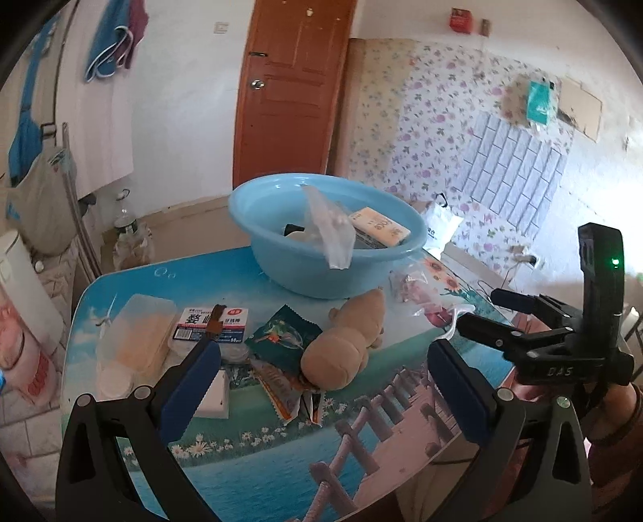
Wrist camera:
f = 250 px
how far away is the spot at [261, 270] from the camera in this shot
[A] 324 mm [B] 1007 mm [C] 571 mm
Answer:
[A] 324 mm
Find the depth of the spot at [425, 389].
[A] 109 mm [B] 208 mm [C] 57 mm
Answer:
[B] 208 mm
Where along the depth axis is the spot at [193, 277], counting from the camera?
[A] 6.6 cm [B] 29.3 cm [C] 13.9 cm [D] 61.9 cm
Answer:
[B] 29.3 cm
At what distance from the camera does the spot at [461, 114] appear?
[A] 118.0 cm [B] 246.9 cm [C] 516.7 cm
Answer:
[A] 118.0 cm
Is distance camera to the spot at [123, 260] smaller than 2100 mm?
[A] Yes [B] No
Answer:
[A] Yes
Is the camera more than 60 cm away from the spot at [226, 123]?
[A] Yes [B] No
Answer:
[A] Yes
